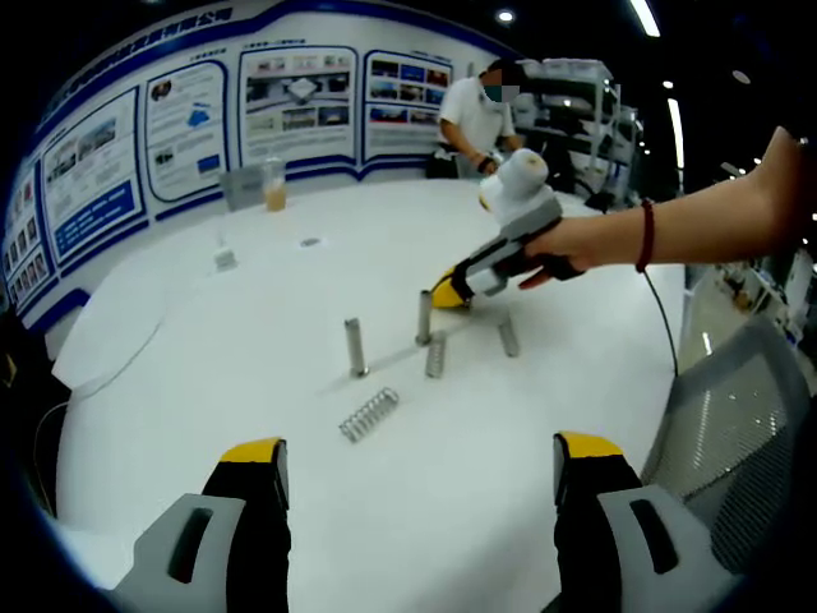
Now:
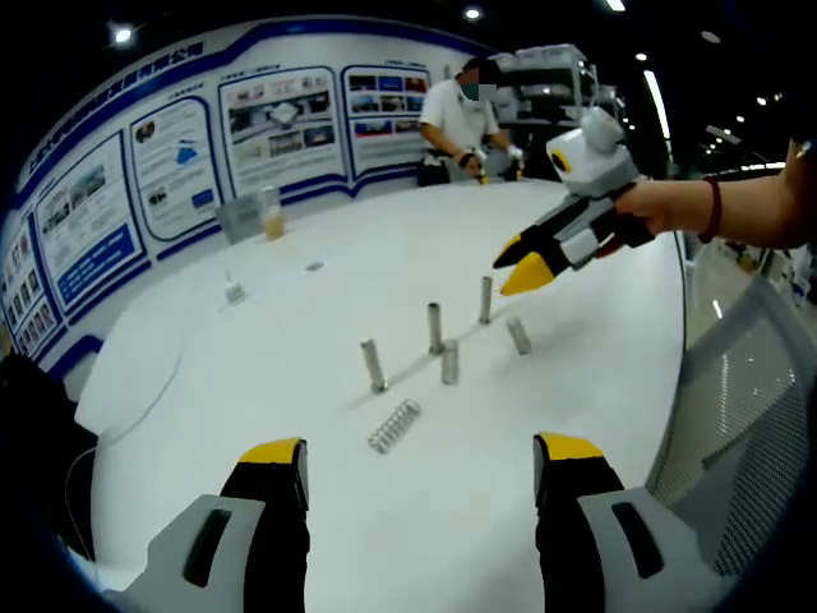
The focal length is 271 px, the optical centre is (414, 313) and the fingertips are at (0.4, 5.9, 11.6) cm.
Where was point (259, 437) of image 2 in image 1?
[235, 423]
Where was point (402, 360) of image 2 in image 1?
[386, 346]
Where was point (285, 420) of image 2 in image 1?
[260, 397]
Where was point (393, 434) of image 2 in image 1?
[367, 422]
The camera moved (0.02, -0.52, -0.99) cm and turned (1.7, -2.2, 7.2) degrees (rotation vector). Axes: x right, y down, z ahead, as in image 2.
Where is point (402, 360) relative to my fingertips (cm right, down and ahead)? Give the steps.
Same point in image 1: (386, 346)
Lens distortion: small
Corrected for the turn = (386, 346) rotated by (-1.7, 2.2, -7.2) degrees = (401, 357)
Disparity in y = 357 − 360 = -3 px, too small to triangulate
Depth by eye ≈ 28.3 cm
Right of the camera = (x − centre x) × depth ÷ focal length = (402 − 414) × 28.3 ÷ 271 = -1.3 cm
Down from the camera = (y − centre y) × depth ÷ focal length = (360 − 313) × 28.3 ÷ 271 = 4.9 cm
Offset = (right, down, depth) − fingertips = (-1.3, 4.9, 28.3) − (0.4, 5.9, 11.6) = (-1.7, -1.0, 16.7) cm
Between the fingers? no
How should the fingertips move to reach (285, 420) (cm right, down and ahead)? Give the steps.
Same point in image 1: (260, 397)
Lens distortion: too large to triangulate
Depth by eye ≈ 22.4 cm
Right of the camera ≈ -12.4 cm
Down from the camera ≈ 10.3 cm
Offset = (right, down, depth) − fingertips = (-12.4, 10.3, 22.4) − (0.4, 5.9, 11.6) = (-12.8, 4.4, 10.8) cm
Between the fingers? no
